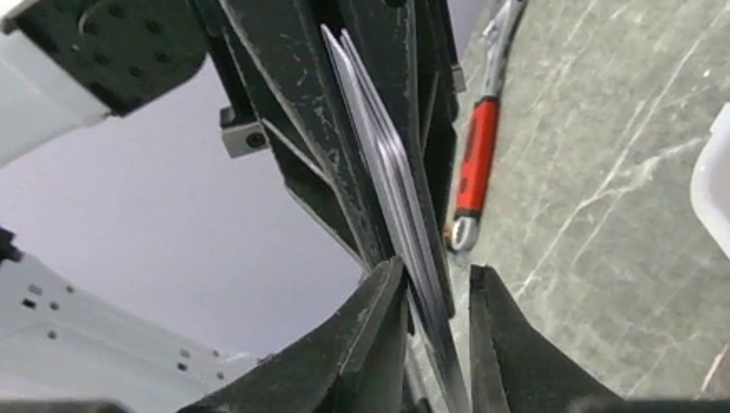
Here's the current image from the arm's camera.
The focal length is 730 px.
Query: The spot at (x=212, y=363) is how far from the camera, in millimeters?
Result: 541
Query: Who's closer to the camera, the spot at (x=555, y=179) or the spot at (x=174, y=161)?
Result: spot at (x=555, y=179)
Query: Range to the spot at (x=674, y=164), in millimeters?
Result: 367
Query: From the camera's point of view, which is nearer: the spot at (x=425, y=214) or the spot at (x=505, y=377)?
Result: spot at (x=505, y=377)
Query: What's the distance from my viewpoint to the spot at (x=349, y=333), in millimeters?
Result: 103
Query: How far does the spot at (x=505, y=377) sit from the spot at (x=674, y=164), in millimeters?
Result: 320
